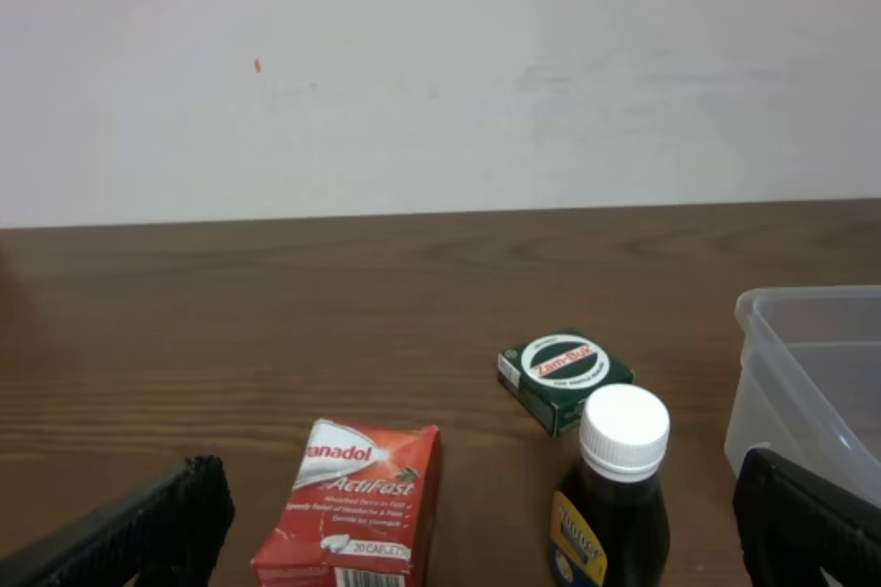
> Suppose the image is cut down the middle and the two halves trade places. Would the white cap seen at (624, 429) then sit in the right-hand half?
no
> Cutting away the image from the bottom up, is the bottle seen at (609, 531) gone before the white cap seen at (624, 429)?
yes
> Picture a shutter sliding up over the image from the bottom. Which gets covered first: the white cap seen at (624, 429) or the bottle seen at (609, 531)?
the bottle
